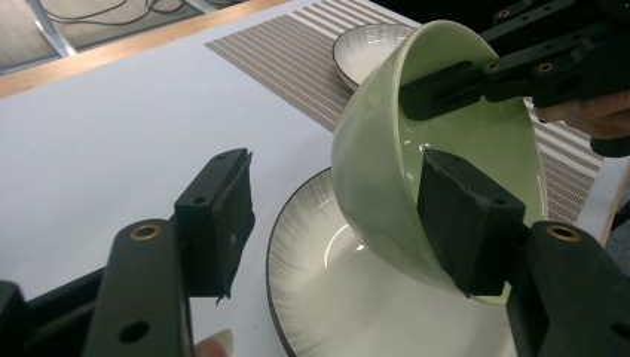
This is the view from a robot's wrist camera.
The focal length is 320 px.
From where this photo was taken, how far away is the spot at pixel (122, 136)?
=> ~30.5 cm
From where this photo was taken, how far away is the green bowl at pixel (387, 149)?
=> ~11.3 cm
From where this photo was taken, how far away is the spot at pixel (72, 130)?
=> ~30.4 cm
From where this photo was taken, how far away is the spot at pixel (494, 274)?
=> ~8.0 cm
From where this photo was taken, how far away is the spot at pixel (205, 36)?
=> ~43.6 cm
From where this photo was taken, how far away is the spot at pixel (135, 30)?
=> ~166.6 cm
